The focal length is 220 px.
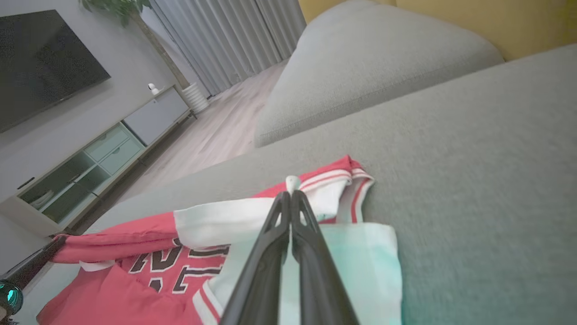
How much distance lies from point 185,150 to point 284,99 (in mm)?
1722

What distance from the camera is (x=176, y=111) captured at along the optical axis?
264.2cm

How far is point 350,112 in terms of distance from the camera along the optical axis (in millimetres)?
475

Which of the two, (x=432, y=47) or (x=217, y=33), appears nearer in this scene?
(x=432, y=47)

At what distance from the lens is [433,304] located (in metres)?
0.12

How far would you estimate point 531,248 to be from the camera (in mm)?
113

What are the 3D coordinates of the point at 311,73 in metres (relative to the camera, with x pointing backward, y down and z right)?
(-0.617, -0.298, 0.063)

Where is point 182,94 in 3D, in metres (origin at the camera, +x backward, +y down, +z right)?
(-2.812, -1.106, -1.360)

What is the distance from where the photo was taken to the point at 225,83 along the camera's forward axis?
12.062 feet

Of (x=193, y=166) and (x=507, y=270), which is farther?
(x=193, y=166)

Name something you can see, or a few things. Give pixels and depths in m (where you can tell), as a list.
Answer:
- low cabinet [90, 171]: 1.785 m
- dark screen [41, 58]

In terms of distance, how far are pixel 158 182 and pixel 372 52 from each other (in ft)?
5.66

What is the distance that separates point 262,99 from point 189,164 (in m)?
0.95

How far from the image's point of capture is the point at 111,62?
2.33 metres

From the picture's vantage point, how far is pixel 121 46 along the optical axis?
248.4 centimetres

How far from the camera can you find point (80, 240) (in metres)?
0.26

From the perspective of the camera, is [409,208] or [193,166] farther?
[193,166]

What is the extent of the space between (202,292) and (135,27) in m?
3.77
